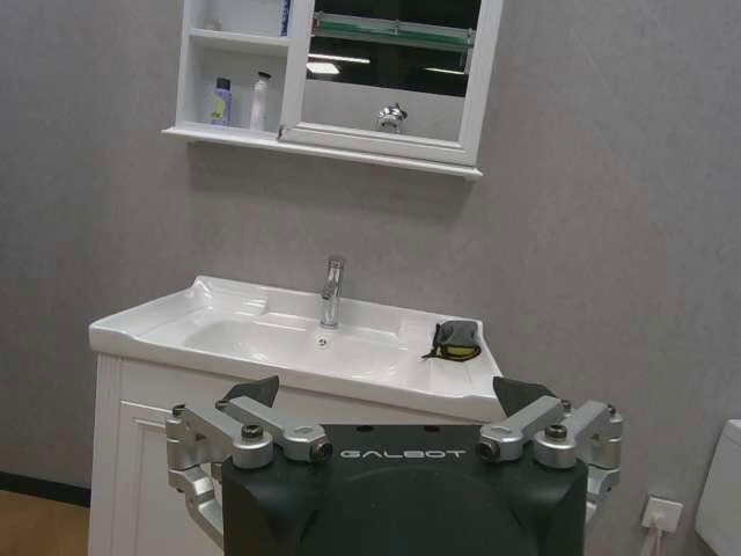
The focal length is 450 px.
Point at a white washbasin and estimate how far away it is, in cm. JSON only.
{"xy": [246, 330], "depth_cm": 112.5}
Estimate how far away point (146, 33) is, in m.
1.178
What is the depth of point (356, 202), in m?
1.188
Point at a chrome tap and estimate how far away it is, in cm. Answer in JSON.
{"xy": [336, 265], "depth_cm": 112.4}
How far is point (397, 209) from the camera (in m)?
1.180
